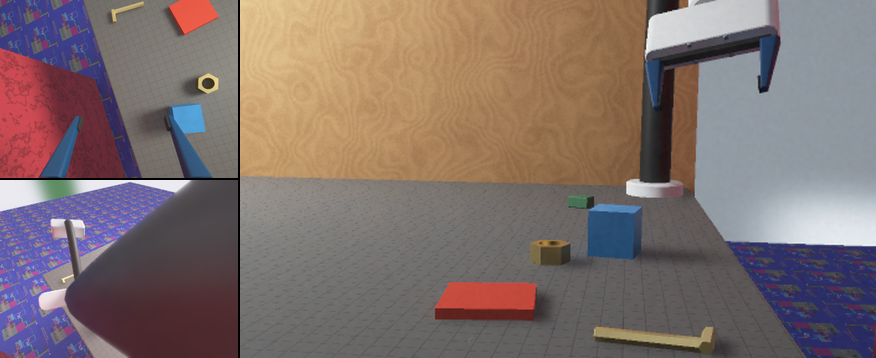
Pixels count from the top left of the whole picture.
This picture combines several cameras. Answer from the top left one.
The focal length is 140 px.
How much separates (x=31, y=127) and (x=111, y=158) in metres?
0.683

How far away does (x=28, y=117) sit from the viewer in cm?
47.6

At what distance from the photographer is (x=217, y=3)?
0.271 metres

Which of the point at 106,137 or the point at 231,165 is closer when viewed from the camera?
the point at 231,165

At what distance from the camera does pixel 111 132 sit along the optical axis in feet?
3.910

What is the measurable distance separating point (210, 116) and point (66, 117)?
1.951 feet

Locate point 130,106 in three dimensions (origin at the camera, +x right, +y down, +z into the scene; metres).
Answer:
(0.025, 0.037, 0.296)

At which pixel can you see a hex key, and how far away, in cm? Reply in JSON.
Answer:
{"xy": [124, 9], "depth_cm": 30.4}

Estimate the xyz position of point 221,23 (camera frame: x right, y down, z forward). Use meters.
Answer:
(0.196, -0.126, 0.267)

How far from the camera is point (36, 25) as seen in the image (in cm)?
143.1

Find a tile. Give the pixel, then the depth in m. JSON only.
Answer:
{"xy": [192, 14], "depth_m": 0.272}

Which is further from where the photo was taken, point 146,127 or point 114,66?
point 114,66

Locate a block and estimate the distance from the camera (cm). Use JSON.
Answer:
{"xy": [188, 117], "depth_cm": 23.0}

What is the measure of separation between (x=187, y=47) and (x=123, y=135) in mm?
1020

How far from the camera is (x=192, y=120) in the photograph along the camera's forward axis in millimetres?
229

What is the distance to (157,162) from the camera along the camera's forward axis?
278 millimetres

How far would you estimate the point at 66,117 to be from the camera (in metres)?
0.675

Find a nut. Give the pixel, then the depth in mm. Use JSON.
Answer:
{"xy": [212, 82], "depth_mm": 257}

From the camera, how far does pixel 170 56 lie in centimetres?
28.4

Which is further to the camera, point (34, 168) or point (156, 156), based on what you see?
point (34, 168)

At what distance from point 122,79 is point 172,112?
0.121 m
